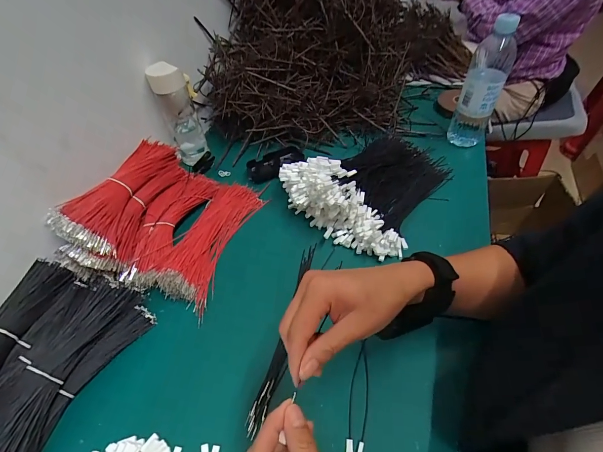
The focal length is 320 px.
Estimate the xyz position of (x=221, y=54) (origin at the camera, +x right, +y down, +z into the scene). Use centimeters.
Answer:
(-16.2, -34.8, 64.6)

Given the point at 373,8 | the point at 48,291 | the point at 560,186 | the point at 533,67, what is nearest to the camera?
the point at 48,291

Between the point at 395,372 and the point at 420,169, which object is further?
the point at 420,169

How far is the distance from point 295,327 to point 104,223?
1.131 ft

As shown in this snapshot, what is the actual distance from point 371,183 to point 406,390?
1.019ft

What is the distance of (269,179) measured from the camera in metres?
0.617

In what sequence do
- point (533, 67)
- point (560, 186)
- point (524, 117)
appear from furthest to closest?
point (560, 186) → point (524, 117) → point (533, 67)

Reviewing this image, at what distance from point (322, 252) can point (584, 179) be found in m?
1.589

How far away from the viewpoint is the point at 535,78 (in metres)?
1.064

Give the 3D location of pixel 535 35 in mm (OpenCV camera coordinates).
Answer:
(684, -558, 936)

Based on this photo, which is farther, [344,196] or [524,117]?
[524,117]

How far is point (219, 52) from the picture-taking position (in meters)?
0.644

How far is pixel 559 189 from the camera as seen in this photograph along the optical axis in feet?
4.193

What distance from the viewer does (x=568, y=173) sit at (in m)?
1.857

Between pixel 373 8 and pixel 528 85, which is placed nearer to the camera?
pixel 373 8

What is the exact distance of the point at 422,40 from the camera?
2.614 feet

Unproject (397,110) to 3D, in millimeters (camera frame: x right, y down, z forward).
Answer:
(220, -265, 731)

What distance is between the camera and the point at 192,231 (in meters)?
0.516

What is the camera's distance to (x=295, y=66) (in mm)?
646

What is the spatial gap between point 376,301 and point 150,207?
1.407ft

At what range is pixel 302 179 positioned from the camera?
497 mm

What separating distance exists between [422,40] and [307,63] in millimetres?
344

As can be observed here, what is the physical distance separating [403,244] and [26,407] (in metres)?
0.495
